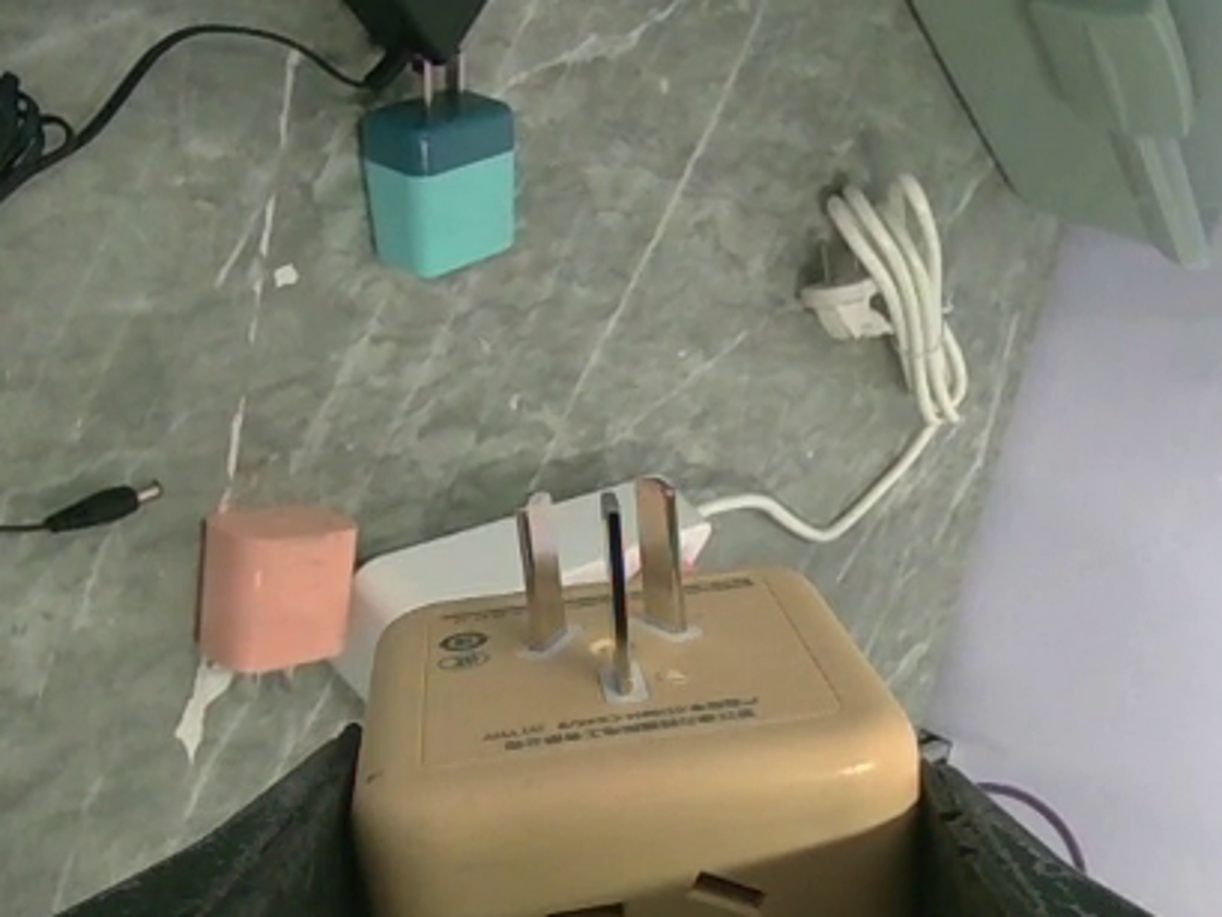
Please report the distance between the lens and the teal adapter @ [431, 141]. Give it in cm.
36.4 cm
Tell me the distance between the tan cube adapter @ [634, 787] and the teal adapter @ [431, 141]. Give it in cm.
29.6 cm
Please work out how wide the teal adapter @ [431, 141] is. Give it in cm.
4.3 cm
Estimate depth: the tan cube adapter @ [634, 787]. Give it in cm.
12.2 cm
